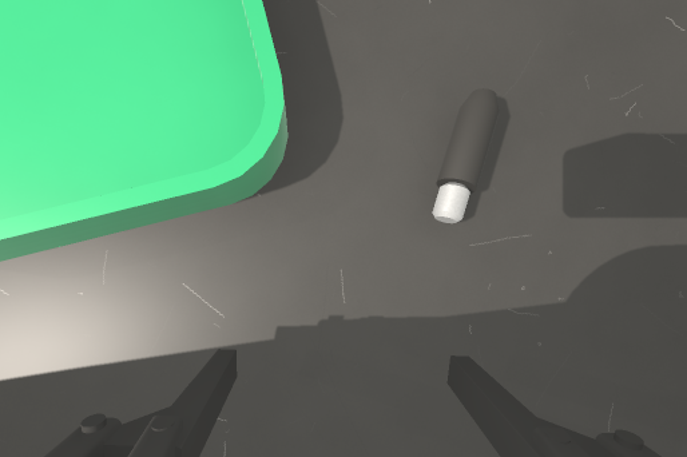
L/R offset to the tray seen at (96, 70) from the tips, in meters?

left 0.099

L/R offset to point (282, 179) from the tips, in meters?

left 0.023

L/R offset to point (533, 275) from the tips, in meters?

right 0.083

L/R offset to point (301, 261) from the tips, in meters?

left 0.016

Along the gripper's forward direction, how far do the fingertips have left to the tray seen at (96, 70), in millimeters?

40

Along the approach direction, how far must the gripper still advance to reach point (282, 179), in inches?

1.4

